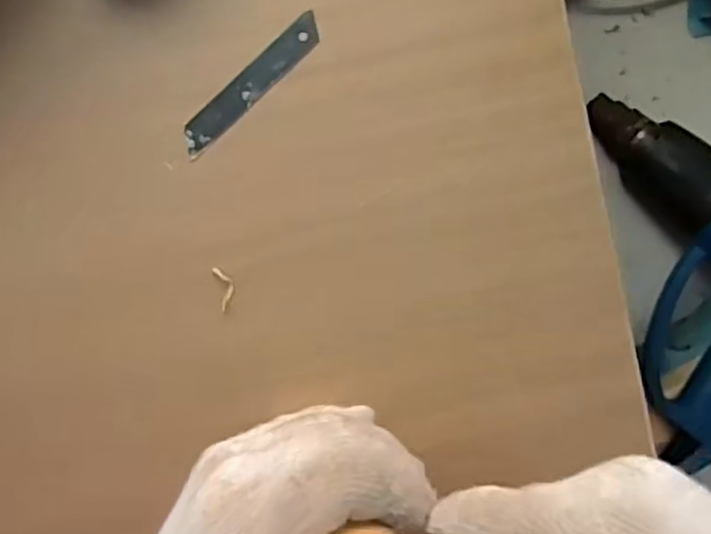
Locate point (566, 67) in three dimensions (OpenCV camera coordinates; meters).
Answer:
(0.119, -0.114, 0.409)

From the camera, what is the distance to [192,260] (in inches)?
15.85

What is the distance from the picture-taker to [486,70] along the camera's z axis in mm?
408

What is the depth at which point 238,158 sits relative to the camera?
0.401m

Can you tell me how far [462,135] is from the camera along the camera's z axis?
1.371ft

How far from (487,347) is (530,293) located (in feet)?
0.131

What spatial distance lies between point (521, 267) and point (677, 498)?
0.171 m

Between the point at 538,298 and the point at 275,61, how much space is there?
204mm

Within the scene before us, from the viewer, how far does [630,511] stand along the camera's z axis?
26.7 cm

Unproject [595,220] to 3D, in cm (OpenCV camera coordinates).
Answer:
(13.6, -2.8, 42.5)

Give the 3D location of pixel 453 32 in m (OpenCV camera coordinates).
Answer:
(0.055, -0.133, 0.401)

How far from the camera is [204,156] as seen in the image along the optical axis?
0.396 meters

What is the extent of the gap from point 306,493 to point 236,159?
0.192 metres

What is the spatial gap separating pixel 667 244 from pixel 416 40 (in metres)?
0.341

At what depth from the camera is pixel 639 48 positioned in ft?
2.031

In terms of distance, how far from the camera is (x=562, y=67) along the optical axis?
409mm

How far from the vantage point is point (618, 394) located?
1.442ft

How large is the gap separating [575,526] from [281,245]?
216mm
